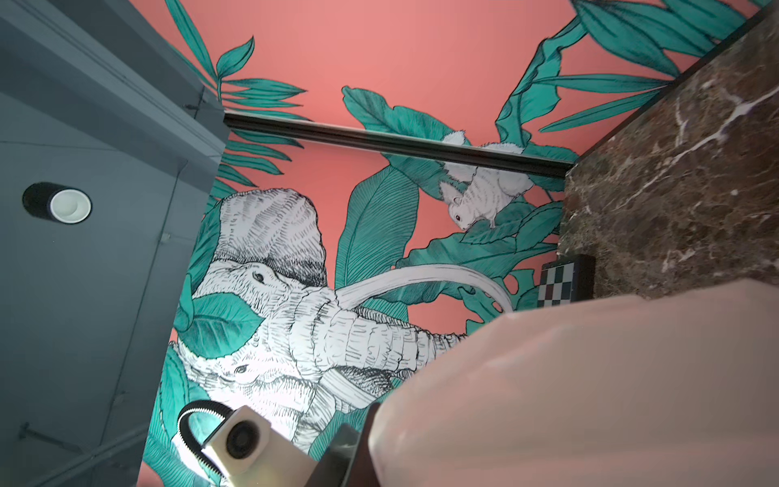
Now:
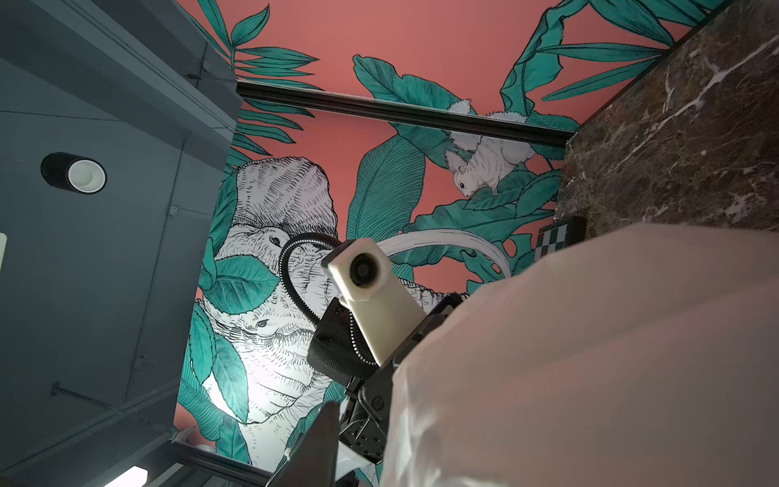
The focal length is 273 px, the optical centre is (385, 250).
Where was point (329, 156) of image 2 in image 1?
[318, 188]
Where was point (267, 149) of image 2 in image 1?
[253, 180]
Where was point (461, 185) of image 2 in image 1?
[457, 218]
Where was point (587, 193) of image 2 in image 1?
[593, 229]
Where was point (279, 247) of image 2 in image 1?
[262, 284]
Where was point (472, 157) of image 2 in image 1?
[467, 188]
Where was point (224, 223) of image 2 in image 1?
[204, 258]
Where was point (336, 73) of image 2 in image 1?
[325, 104]
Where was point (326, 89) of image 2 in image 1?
[315, 120]
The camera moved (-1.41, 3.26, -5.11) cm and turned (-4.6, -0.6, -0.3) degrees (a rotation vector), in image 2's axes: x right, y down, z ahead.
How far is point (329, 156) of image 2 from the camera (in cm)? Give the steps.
Match in image 1: (318, 188)
Lens distortion: small
With the camera's turn undone = (318, 188) rotated by (4.6, 0.6, 0.3) degrees = (320, 164)
Parallax in x = 320 - 329 = -9 px, too small to triangulate
Depth by eye ~ 79.5 cm
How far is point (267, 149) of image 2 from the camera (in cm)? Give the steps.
Match in image 1: (253, 180)
Lens distortion: small
With the camera's turn undone = (253, 180) rotated by (4.6, 0.6, 0.3) degrees = (254, 156)
Parallax in x = 254 - 267 = -13 px
Pixels from centre = 254 - 385 = -131 px
Depth = (focal length * move right - pixels from centre * move ahead) / parallax = (273 * (-1.41) - (-131) * (-5.11)) / (-13) = (-384.93 - 669.41) / (-13) = -1054.34 / (-13) = 81.1 cm
